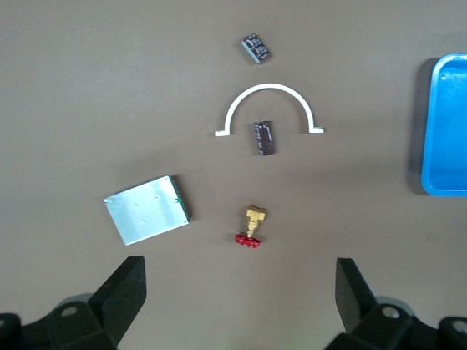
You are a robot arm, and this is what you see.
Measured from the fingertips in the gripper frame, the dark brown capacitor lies 13 mm to the right, 53 mm up and 438 mm forward.
